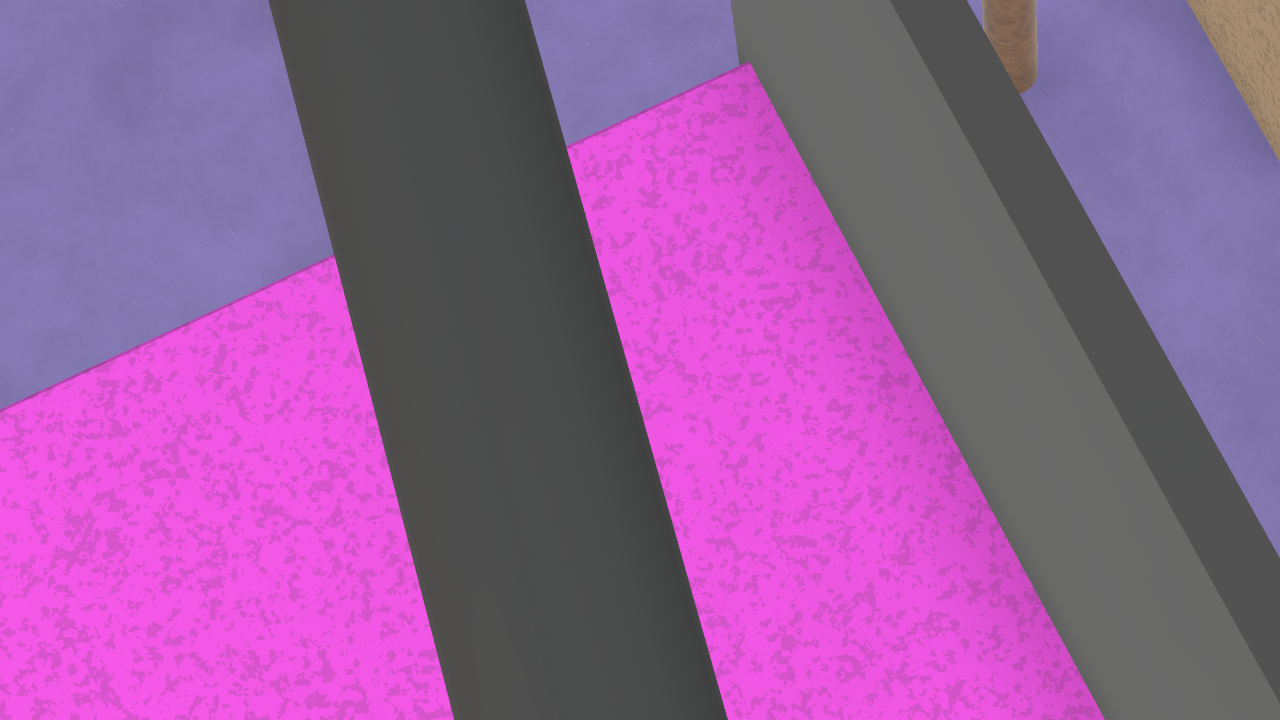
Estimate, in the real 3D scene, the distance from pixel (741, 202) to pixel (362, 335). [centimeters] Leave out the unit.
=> 61
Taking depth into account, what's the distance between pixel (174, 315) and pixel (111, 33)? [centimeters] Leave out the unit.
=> 17
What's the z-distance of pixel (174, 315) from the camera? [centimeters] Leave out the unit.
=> 298
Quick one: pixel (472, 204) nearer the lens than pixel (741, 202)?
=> Yes
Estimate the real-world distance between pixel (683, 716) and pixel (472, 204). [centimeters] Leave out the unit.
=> 14
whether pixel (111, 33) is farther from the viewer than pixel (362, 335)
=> Yes
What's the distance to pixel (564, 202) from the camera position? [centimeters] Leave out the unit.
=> 136
